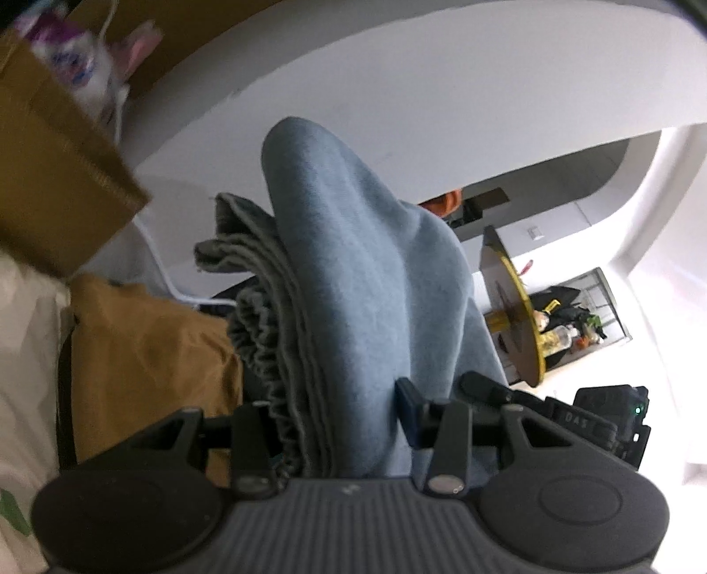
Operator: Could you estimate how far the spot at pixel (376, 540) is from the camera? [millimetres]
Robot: 44 millimeters
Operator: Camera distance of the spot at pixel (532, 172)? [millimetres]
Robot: 2492 millimeters
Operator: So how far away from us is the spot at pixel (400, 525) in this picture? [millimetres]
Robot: 48 millimeters
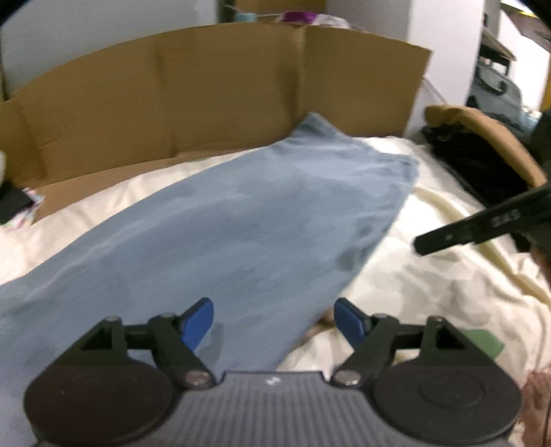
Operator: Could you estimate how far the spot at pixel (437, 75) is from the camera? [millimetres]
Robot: 304 millimeters
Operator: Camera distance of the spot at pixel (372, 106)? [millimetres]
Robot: 338 millimeters
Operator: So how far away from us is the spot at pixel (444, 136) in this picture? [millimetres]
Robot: 312 millimeters
